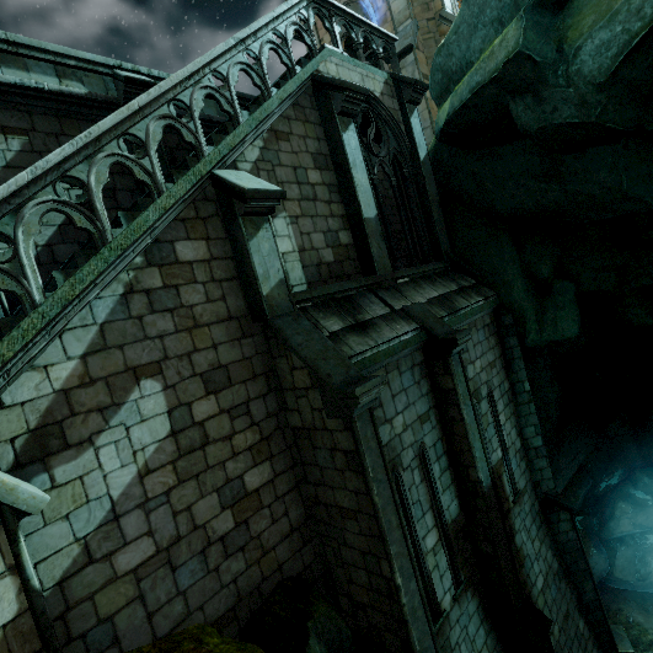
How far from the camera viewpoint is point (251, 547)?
6.01 m

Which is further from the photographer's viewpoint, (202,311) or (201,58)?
(201,58)

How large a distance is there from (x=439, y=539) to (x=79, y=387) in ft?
22.2

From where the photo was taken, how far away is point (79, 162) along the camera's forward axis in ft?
16.9

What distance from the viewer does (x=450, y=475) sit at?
8.23m

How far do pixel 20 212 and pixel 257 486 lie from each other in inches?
187

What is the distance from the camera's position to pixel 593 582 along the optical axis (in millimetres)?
11182

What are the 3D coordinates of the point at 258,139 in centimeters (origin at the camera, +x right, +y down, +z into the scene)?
(-122, -345, 737)

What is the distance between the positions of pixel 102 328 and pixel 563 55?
8.00 meters

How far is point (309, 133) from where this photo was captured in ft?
27.3

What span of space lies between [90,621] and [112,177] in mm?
7258

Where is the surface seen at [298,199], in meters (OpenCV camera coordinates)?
(-0.53, -2.49, 7.81)

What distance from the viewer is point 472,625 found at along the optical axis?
7.91 metres

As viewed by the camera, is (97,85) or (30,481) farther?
(97,85)

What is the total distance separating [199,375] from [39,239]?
3.91 metres

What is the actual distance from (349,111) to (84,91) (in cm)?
508

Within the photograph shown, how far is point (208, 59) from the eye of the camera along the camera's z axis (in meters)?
6.59

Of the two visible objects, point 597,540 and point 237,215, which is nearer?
point 237,215

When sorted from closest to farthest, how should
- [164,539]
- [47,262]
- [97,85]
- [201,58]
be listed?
[164,539]
[201,58]
[47,262]
[97,85]

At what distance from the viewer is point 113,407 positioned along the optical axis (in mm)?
5069

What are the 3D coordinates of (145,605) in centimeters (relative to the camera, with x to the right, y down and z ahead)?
(-220, 343, 496)

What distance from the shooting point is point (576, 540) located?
11.2m

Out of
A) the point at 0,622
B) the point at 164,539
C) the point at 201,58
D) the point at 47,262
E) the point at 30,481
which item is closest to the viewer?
the point at 0,622
